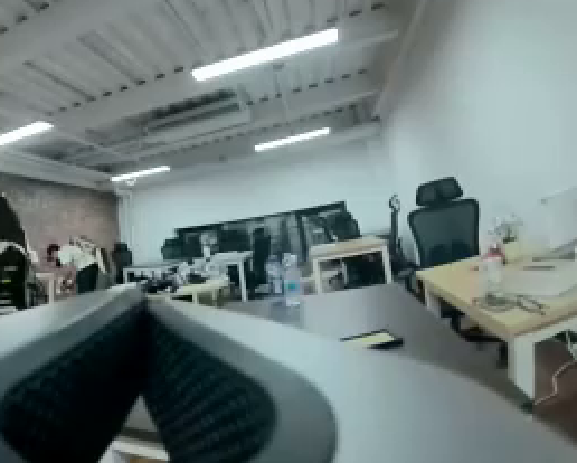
<question>From this vantage point, how far off is point (45, 3)?</question>
<answer>1.67 meters.</answer>
<question>Can you tell how far point (184, 153) is from the camera?</question>
<answer>5.09 meters.</answer>
<question>Compute the depth of point (323, 130) in camera coordinates.</question>
<answer>5.01 meters.</answer>
<question>I'd like to know the distance between point (323, 130) and point (150, 260).</question>
<answer>3.43 meters.</answer>
<question>What's the depth to point (146, 30)?</question>
<answer>2.46 meters.</answer>
<question>Which one is closer to the lens, point (150, 260) or point (443, 25), in this image?</question>
<answer>Point (443, 25).</answer>
